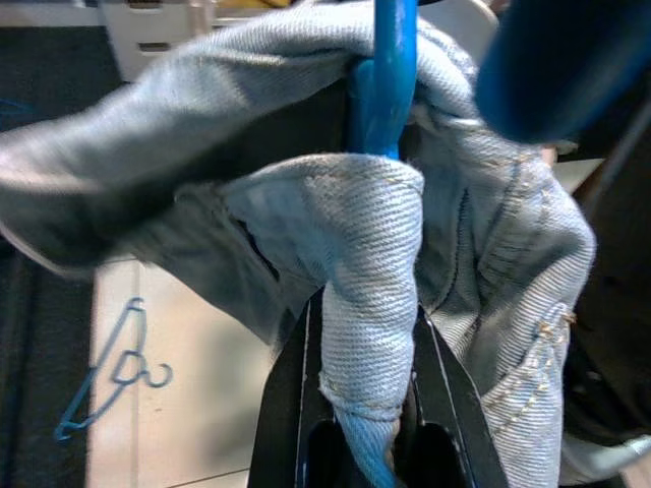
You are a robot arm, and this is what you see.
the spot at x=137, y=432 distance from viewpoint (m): 0.833
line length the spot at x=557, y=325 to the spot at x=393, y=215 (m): 0.053
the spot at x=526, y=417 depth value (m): 0.087
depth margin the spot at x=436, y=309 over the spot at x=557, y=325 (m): 0.025
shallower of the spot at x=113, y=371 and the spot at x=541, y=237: spot at x=541, y=237
